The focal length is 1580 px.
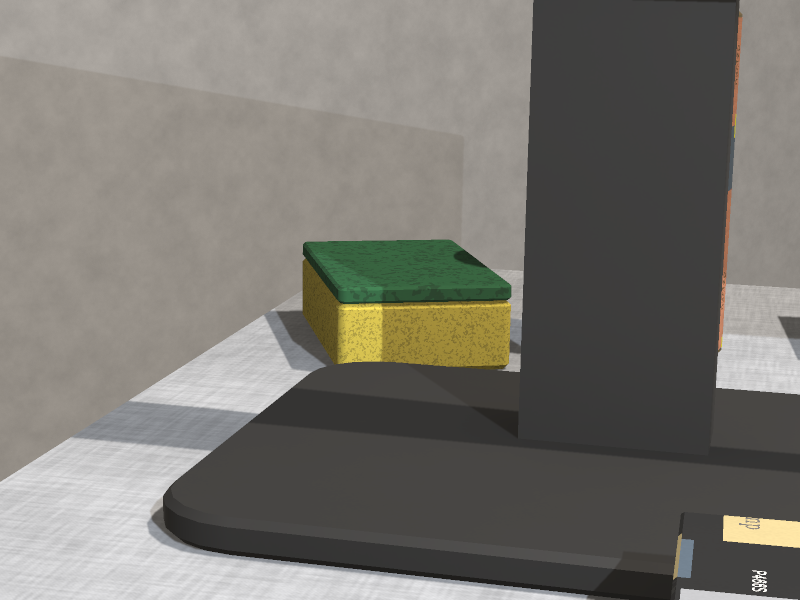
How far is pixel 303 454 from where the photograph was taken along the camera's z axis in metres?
0.445

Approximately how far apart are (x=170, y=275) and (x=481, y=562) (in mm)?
2704

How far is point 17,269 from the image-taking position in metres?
2.879

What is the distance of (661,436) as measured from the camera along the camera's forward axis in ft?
1.489

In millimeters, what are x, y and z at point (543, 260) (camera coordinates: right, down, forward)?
(41, -11, 452)

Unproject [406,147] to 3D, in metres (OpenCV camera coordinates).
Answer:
(0.013, -0.314, 3.261)

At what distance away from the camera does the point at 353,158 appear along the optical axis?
10.502 ft

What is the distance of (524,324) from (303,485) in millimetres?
84

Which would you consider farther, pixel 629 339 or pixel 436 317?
pixel 436 317

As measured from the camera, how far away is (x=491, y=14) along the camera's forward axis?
10.856ft

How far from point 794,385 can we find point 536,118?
18.2cm

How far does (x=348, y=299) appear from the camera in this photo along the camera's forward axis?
0.566 meters

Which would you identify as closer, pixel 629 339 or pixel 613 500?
pixel 613 500

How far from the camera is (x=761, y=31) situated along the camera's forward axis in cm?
370.8

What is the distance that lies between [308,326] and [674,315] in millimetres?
233

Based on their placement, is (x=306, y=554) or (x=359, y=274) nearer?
(x=306, y=554)

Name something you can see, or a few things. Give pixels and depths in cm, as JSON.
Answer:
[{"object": "sponge", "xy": [406, 303], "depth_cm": 57.2}]

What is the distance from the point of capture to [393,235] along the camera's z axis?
3.285 metres
